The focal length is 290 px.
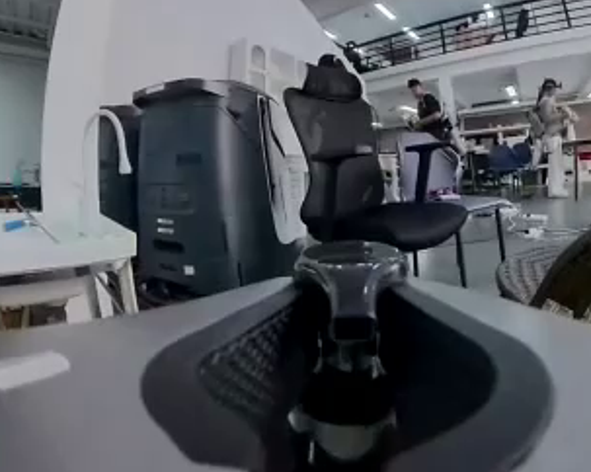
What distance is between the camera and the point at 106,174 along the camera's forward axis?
1.438 metres

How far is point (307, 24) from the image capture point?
310.7 cm

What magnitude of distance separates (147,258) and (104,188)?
0.435 metres

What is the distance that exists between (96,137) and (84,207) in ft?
1.774

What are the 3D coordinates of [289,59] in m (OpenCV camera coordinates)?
(-0.124, -1.822, 2.754)

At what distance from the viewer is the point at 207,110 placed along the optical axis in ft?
3.733

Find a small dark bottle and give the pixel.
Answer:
(346, 295)

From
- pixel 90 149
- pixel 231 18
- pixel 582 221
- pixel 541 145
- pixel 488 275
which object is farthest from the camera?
pixel 541 145

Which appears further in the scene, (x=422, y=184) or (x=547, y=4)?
(x=547, y=4)

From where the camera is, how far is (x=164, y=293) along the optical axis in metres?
1.332

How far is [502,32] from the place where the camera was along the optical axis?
3785 mm

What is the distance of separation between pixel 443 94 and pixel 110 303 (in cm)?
593.3

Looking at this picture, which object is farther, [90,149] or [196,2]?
[196,2]

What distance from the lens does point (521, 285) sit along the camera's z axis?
46.1 cm

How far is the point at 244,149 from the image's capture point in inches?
49.77

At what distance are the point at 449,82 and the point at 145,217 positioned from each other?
18.702 feet

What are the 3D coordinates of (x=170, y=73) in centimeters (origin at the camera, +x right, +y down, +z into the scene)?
(-106.2, -121.9, 210.4)

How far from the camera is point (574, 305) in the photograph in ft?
1.049
